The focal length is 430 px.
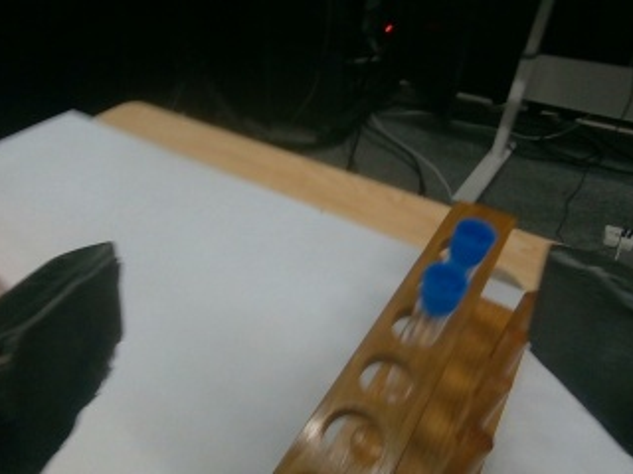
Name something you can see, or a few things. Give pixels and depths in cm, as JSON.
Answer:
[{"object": "wooden rack", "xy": [414, 364], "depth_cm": 18.3}]

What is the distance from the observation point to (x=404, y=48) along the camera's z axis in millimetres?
1945

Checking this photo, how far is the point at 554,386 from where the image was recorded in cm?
27.3

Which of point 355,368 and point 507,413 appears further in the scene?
point 507,413

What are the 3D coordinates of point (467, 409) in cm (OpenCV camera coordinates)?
(8.2, 9.5, 24.3)

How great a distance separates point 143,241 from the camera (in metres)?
0.362

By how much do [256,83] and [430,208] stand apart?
1.274 m

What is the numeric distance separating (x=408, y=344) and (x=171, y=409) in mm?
151

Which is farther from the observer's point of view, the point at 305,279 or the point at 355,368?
the point at 305,279

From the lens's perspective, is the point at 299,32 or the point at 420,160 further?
the point at 420,160

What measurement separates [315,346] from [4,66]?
3.673 ft

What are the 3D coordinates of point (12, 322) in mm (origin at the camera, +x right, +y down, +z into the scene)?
(-42, 12, 56)

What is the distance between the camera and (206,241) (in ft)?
1.195

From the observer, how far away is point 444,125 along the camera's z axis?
1.900 m

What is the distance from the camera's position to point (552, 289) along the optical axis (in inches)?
3.32

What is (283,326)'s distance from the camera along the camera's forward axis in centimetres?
29.9

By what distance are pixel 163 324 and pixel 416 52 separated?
1.816m

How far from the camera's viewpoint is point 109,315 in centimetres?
7.7
